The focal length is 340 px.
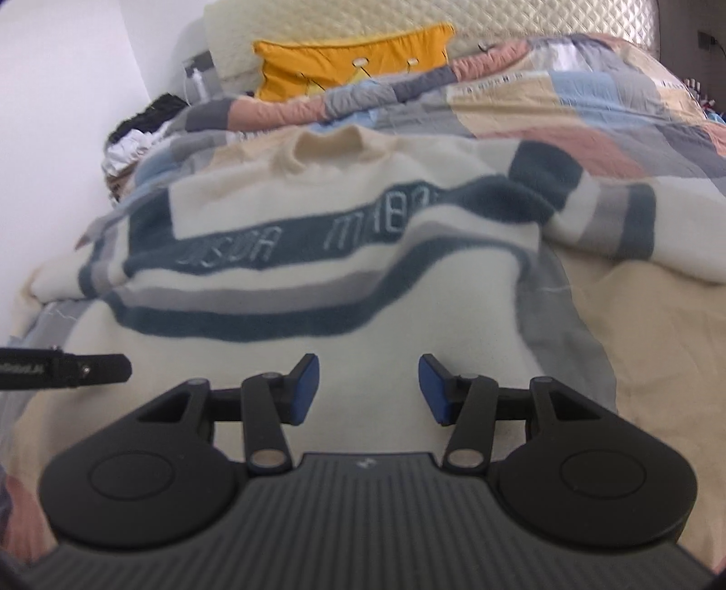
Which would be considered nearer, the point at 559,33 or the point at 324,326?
the point at 324,326

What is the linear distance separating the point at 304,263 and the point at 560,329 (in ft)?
0.774

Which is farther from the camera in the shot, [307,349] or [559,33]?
[559,33]

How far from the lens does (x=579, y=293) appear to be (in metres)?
0.239

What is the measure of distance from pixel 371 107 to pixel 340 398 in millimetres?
730

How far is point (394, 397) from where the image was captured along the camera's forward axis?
0.192 m

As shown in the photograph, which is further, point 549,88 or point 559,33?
point 559,33

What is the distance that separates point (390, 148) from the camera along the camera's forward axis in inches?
19.31

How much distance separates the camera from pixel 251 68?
3.576 feet

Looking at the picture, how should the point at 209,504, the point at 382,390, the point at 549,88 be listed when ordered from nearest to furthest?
the point at 209,504 < the point at 382,390 < the point at 549,88

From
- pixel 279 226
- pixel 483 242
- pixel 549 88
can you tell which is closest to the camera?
pixel 483 242

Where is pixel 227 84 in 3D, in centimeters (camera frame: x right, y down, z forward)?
(-60.0, -83.1, 114.6)

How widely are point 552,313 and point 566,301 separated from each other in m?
0.020

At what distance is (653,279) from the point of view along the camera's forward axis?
218 millimetres

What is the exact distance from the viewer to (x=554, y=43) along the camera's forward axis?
670 mm

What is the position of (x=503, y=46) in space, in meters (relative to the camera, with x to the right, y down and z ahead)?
(0.370, -0.645, 0.701)

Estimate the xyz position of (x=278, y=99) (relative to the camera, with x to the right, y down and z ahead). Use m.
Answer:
(-0.295, -0.592, 0.948)

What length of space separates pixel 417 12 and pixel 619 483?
132.3 cm

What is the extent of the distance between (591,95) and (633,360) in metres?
0.696

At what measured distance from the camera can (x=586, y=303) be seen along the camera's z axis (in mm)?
229

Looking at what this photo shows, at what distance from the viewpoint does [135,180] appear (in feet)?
2.632

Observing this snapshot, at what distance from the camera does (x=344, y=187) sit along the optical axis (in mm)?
439

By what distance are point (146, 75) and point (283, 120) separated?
123.4cm
